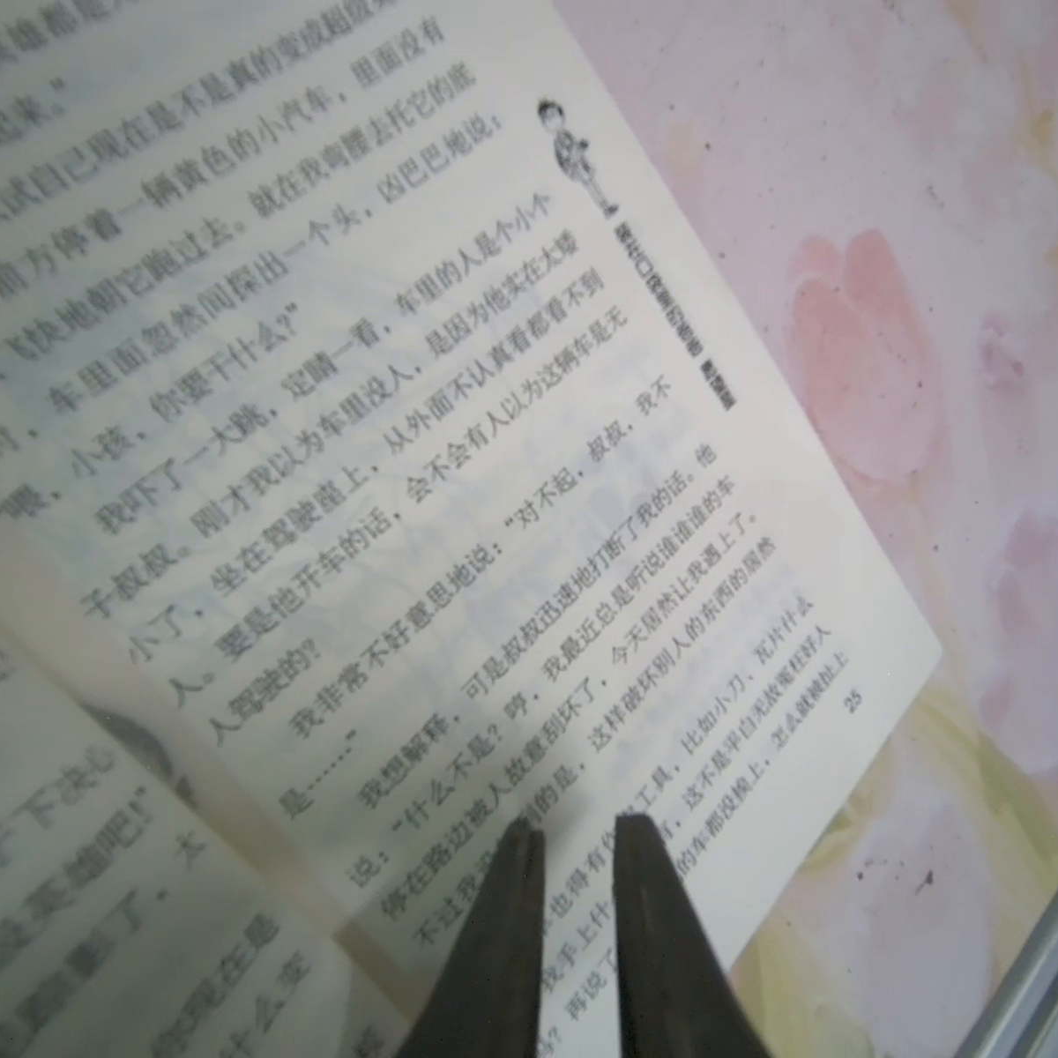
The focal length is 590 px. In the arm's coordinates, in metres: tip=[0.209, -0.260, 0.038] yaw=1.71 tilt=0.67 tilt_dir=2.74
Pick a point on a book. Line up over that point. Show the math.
Book: at (305, 523)
Where the gripper would land: (555, 821)
Gap right in the picture ~ -0.043 m
Gap up in the picture ~ 0.049 m
Picture right, in the arm's axes = (cos(yaw), sin(yaw)) = (cos(1.71), sin(1.71)) = (-0.139, 0.990)
Picture up, in the arm's axes = (-sin(yaw), cos(yaw)) = (-0.990, -0.139)
Move = gap right * picture right + gap up * picture up = -0.043 * (-0.139, 0.990) + 0.049 * (-0.990, -0.139) = (-0.043, -0.049) m
Goal = tip + move = (0.209, -0.260) + (-0.043, -0.049) = (0.166, -0.309) m
Length of the move = sqrt((-0.043)**2 + (-0.049)**2) = 0.065 m
Lined up before moving (within 0.02 m)? 0.065 >= 0.02, so no
